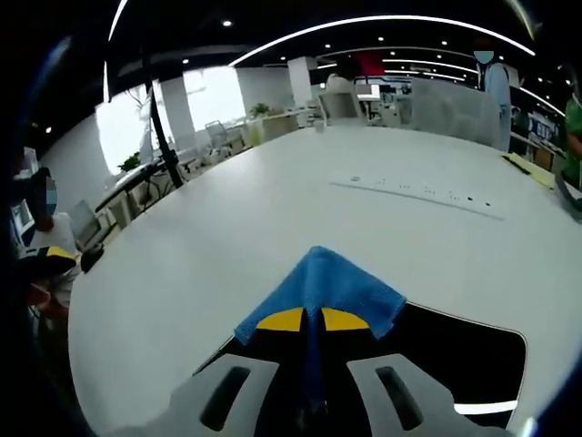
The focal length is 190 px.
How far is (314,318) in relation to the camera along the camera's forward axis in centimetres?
10.8

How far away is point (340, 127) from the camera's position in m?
0.782

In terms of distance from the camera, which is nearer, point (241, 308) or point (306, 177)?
point (241, 308)

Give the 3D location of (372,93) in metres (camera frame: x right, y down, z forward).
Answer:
(0.985, -1.815, 2.103)

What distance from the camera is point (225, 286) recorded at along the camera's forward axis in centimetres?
17.1

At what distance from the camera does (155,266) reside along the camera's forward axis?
0.210 metres

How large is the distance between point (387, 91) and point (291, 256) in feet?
21.814

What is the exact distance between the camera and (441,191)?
0.240 meters

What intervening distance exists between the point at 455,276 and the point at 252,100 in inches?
225.08

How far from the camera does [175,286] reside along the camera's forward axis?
177 mm

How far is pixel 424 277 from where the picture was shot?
0.139 metres

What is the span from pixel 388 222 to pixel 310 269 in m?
0.121

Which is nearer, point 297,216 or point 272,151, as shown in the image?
point 297,216

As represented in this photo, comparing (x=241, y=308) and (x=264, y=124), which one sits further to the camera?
(x=264, y=124)

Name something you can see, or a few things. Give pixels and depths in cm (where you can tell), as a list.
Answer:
- mirror [464, 364]
- blue cleaning cloth [320, 285]: 12.6 cm

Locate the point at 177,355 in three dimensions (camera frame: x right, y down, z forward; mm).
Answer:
(-106, 113, 109)

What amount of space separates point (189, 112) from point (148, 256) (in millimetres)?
4790

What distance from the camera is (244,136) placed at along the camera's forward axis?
370.1 cm
